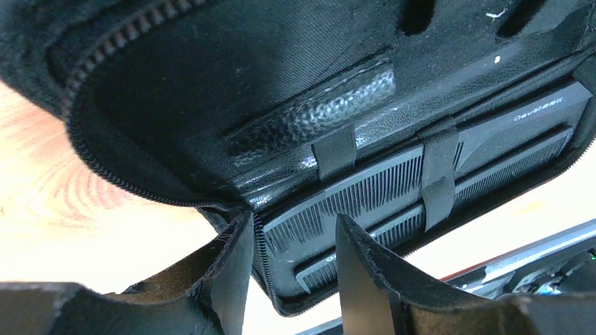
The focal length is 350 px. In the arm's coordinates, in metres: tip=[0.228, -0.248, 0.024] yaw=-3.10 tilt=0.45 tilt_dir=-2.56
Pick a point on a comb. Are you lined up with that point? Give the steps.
Comb: pixel (353, 198)
Where the gripper would land: (290, 213)
Gap right in the image: about 0.032 m
Gap up in the image: about -0.002 m
Image right, in the arm's axes = (cos(yaw), sin(yaw)) = (cos(-3.10), sin(-3.10)) = (-0.999, -0.042)
Image up, in the arm's axes = (-sin(yaw), cos(yaw)) = (0.042, -0.999)
Move = gap right * image right + gap up * image up = 0.032 * (-0.999, -0.042) + (-0.002) * (0.042, -0.999) = (-0.032, 0.001) m
New position = tip + move = (0.228, -0.248) + (-0.032, 0.001) = (0.196, -0.247) m
Length of the move = sqrt((-0.032)^2 + 0.001^2) = 0.032 m
Lined up (within 0.02 m)? 0.032 >= 0.02, so no
